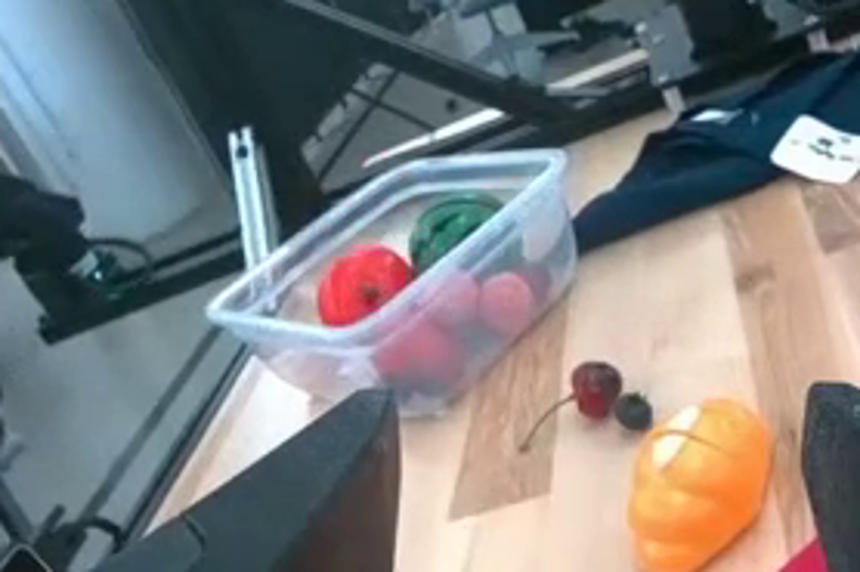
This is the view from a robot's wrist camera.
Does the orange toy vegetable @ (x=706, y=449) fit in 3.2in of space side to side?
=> Yep.
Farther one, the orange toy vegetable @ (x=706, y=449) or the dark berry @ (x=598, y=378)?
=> dark berry
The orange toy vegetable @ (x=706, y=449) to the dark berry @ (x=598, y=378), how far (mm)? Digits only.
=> 98
